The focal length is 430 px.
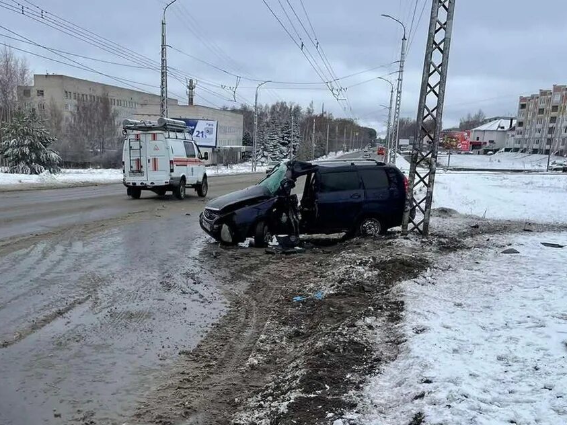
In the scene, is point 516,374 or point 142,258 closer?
point 516,374

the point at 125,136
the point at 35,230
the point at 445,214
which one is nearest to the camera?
the point at 35,230

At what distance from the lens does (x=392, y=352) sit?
432 cm

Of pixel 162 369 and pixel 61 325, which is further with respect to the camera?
pixel 61 325

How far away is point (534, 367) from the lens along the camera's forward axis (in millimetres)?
3782

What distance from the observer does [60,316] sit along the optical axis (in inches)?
211

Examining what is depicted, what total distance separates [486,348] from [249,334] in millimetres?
2575

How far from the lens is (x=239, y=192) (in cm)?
1008

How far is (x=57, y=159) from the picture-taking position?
105 ft

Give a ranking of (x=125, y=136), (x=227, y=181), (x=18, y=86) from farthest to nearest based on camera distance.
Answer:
1. (x=18, y=86)
2. (x=227, y=181)
3. (x=125, y=136)

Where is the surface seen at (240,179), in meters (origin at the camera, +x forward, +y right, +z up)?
(32.91, -3.26, 2.48)

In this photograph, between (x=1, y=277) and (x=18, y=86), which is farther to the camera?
(x=18, y=86)

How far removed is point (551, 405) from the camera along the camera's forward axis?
10.4ft

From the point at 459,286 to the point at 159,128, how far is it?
13.8 meters

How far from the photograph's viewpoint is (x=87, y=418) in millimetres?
3418

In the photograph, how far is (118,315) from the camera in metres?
5.52

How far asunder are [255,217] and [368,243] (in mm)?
2490

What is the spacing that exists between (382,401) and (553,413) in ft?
3.99

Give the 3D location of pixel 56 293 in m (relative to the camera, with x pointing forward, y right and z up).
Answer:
(6.17, -3.19, -1.14)

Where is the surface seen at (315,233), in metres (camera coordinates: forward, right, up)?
(9.83, 0.74, -0.47)

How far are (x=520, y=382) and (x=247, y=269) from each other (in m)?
5.07

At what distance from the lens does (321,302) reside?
6.00 meters

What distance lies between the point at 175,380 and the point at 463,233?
900cm
